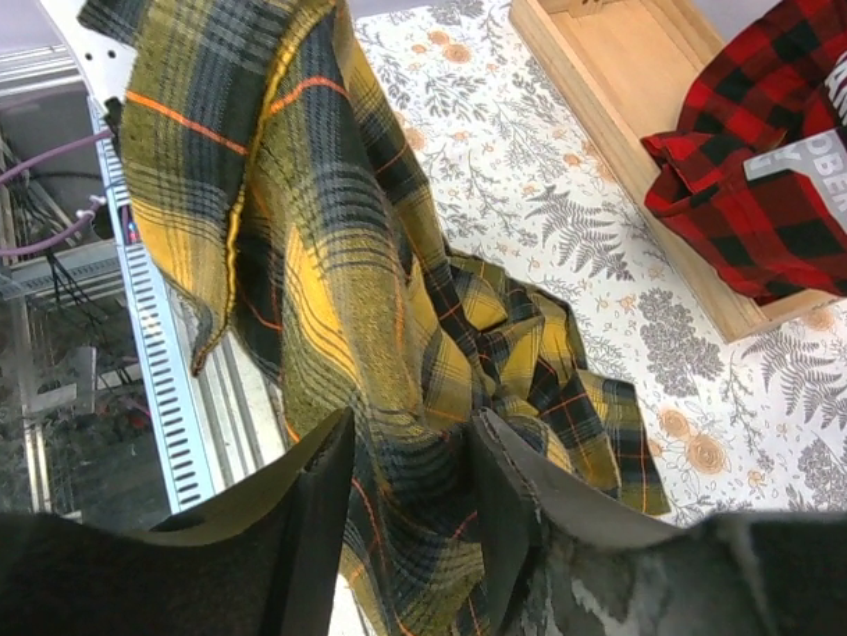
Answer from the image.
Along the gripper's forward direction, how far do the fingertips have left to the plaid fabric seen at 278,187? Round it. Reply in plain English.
The forward offset of the plaid fabric seen at 278,187 from the gripper's fingertips along the approach axis is 5 centimeters.
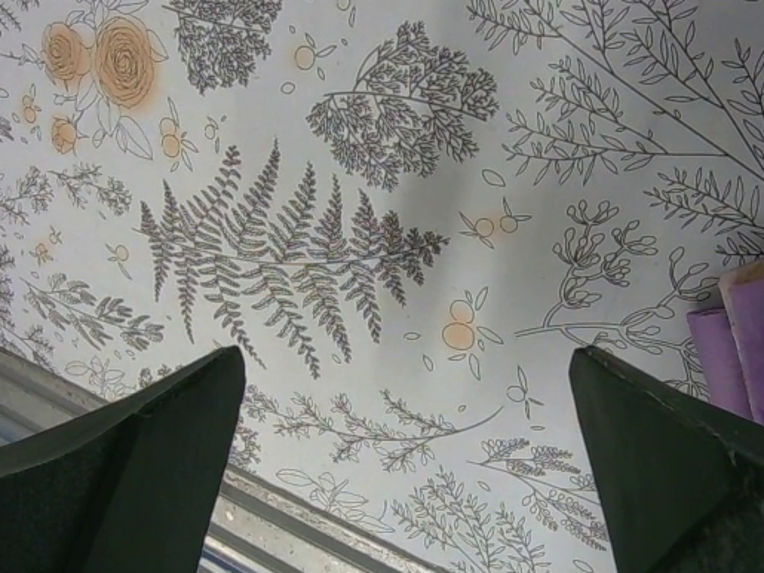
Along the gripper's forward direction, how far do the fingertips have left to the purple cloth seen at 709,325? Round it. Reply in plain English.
The forward offset of the purple cloth seen at 709,325 from the gripper's fingertips along the approach axis is 2 centimeters.
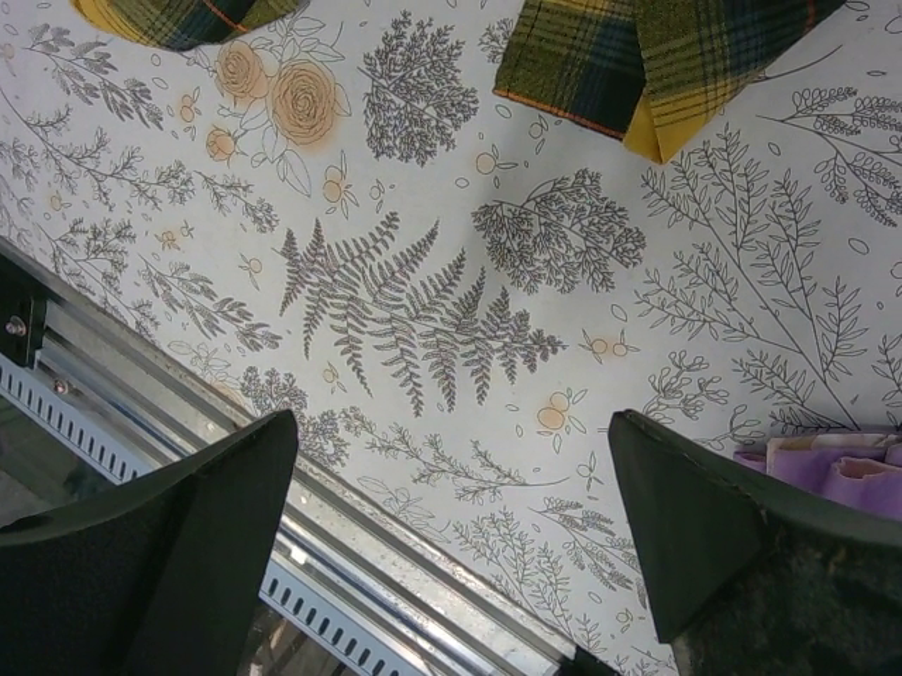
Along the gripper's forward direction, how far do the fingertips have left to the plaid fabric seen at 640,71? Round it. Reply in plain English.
The forward offset of the plaid fabric seen at 640,71 from the gripper's fingertips along the approach axis is 13 centimeters.
